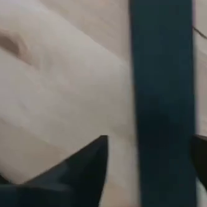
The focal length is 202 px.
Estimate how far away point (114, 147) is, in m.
0.167
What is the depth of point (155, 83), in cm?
16.4
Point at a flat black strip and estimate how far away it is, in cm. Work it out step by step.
Position in the image: (160, 69)
Endpoints: (135, 107), (194, 106)
Apparent size = √((194 - 135)² + (107 - 106)²) = 59 px
Real size ≈ 5.0 cm
Distance = focal length × real size / apparent size = 202 × 5.0 / 59 = 17.1 cm
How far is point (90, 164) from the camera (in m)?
0.075
